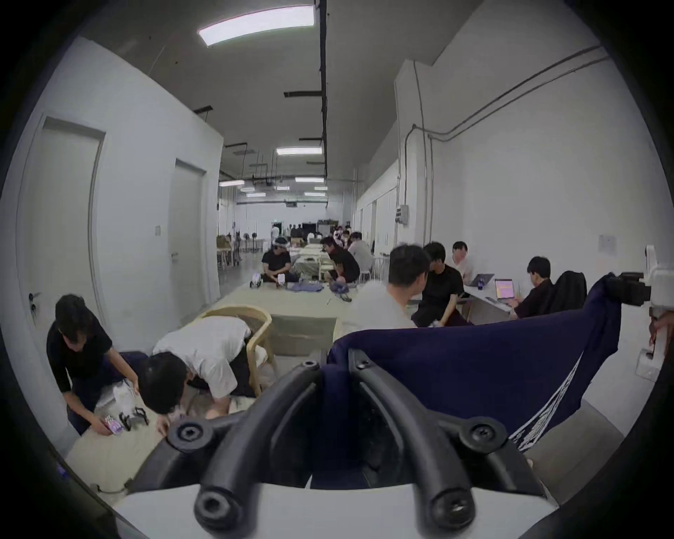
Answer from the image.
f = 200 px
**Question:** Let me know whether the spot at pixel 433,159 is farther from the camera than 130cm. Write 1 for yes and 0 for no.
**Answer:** 1

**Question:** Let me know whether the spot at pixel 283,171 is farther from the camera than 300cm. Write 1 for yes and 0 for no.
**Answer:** 1

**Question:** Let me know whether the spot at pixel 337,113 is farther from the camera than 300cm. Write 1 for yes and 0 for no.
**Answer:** 1

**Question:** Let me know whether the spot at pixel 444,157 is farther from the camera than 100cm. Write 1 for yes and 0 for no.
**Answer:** 1

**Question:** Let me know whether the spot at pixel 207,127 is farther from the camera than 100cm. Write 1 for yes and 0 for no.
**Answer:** 1

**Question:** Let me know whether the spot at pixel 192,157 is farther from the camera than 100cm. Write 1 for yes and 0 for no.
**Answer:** 1

